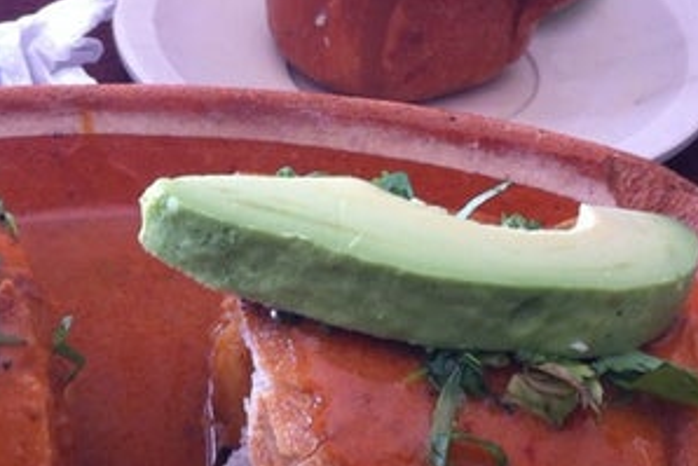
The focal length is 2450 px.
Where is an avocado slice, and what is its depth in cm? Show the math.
Position in the image: (422, 263)
Edge pixels: (141, 230), (685, 296)
Apparent size = sqrt((685 - 141)^2 + (296 - 230)^2) = 548 px
True size: about 9.7 cm
Distance = focal length * true size / apparent size = 2450 * 9.7 / 548 = 43.4 cm
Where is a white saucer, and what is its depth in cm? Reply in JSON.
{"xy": [558, 80], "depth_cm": 60.5}
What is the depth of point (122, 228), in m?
0.53
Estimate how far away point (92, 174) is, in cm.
53.4
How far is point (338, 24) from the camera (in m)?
0.58
